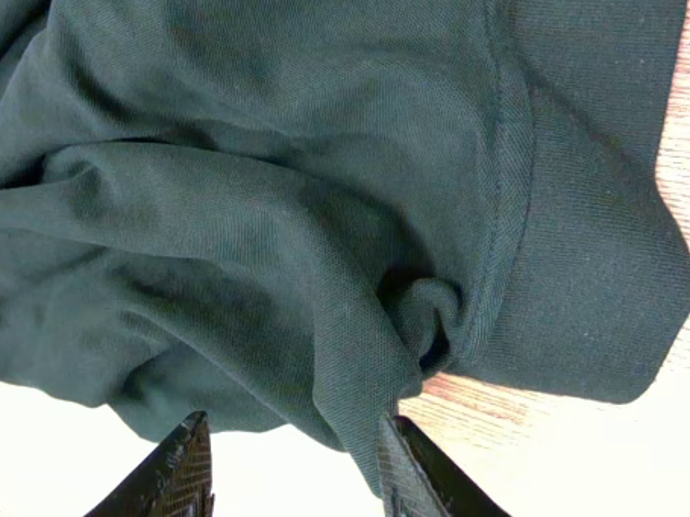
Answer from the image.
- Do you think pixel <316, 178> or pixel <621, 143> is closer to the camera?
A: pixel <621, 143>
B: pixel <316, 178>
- A
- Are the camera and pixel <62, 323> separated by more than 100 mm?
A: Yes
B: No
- A
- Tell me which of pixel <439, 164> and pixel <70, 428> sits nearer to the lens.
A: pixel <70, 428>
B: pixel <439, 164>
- B
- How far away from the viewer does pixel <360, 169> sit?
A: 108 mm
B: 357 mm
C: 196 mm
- C
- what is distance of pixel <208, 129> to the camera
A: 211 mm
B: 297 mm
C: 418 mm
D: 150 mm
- A
